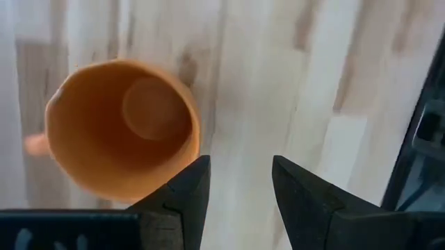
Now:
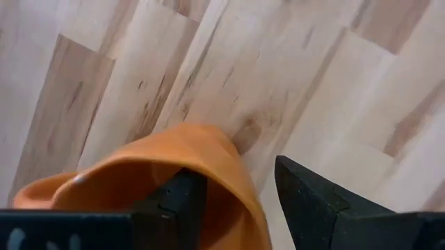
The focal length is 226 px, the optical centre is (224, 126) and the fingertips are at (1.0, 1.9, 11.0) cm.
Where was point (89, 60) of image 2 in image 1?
[46, 50]
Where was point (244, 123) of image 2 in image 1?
[183, 61]
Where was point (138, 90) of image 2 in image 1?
[93, 60]
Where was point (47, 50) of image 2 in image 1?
[11, 58]
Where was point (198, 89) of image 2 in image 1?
[139, 44]
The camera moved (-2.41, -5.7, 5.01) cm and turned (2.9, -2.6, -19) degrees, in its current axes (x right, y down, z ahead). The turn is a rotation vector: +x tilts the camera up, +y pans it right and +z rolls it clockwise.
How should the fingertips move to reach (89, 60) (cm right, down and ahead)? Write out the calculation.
Match in image 1: (46, 50)
Lens distortion: small
Without the rotation = (46, 50) rotated by (-2.9, 2.6, 19) degrees = (96, 15)
Parallax in y = 15 - 60 = -45 px
Pixels from centre = 15 - 126 = -111 px
Depth = (focal length * move down - pixels from centre * move ahead) / parallax = (226 * (-5.7) - (-111) * 5.01) / (-45) = (-1288.2 - (-556.11)) / (-45) = -732.09 / (-45) = 16.3 cm
Right of the camera = (x - centre x) * depth / focal length = (89 - 224) * 16.3 / 226 = -9.7 cm
Down from the camera = (y - centre y) * depth / focal length = (60 - 126) * 16.3 / 226 = -4.8 cm
From the fingertips = (right, down, depth) - fingertips = (-9.7, -4.8, 16.3) - (1.0, 1.9, 11.0) = (-10.7, -6.7, 5.3) cm
If I closed now, would that point be between the fingertips? no
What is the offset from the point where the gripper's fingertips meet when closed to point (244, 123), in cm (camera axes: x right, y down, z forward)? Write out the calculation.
Match in image 1: (183, 61)
Lens distortion: small
Without the rotation = (183, 61) rotated by (-2.9, 2.6, 19) degrees = (215, 65)
Parallax in y = 65 - 123 = -58 px
Pixels from centre = 65 - 126 = -61 px
Depth = (focal length * move down - pixels from centre * move ahead) / parallax = (226 * (-5.7) - (-61) * 5.01) / (-58) = (-1288.2 - (-305.61)) / (-58) = -982.59 / (-58) = 16.9 cm
Right of the camera = (x - centre x) * depth / focal length = (244 - 224) * 16.9 / 226 = 1.5 cm
Down from the camera = (y - centre y) * depth / focal length = (123 - 126) * 16.9 / 226 = -0.2 cm
From the fingertips = (right, down, depth) - fingertips = (1.5, -0.2, 16.9) - (1.0, 1.9, 11.0) = (0.5, -2.1, 5.9) cm
If I closed now, would that point be between the fingertips? no
